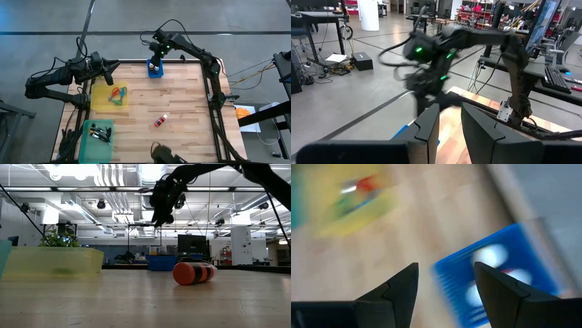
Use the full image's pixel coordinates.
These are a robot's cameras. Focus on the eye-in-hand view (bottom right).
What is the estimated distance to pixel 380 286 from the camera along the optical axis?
0.07m

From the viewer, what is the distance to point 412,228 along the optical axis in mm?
329

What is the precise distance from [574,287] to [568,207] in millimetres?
139

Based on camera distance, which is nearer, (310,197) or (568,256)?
(568,256)

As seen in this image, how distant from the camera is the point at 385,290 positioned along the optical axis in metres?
0.07

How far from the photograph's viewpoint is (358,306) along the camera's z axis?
0.118 ft

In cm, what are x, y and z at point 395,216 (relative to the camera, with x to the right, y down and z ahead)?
(-9.2, -6.6, 34.2)

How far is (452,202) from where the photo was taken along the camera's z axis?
1.038ft

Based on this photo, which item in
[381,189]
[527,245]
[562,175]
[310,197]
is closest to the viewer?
[527,245]

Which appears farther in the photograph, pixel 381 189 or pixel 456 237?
pixel 381 189

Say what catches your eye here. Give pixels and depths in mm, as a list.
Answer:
- blue bin (527, 250): 228 mm

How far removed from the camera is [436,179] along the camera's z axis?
333 mm

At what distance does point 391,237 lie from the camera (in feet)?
1.11

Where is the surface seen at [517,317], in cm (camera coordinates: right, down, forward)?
(3.6, 3.2, 6.5)

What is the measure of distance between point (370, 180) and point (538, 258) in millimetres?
396

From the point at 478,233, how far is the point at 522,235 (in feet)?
0.28

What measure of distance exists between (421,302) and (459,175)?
0.28m

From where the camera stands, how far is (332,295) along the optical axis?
1.145 ft
